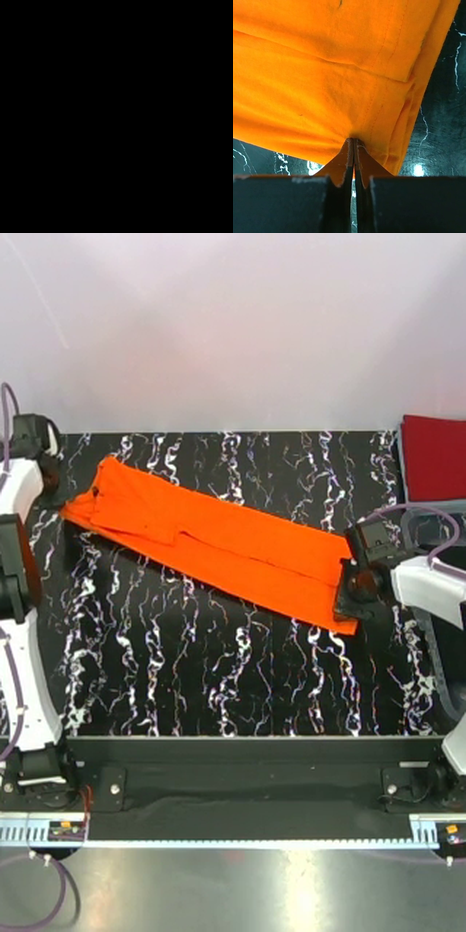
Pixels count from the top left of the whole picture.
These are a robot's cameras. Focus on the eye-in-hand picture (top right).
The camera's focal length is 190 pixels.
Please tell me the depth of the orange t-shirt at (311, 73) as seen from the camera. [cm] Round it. 13 centimeters.
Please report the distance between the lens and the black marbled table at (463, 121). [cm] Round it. 12 centimeters.
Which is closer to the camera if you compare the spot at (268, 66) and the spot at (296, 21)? The spot at (296, 21).
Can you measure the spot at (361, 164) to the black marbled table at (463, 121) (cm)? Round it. 8 centimeters.
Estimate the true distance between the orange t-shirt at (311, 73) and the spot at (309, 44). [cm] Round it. 2 centimeters.
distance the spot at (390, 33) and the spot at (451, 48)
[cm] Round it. 3 centimeters.
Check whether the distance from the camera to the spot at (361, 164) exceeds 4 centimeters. Yes.
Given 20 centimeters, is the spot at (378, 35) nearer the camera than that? Yes.
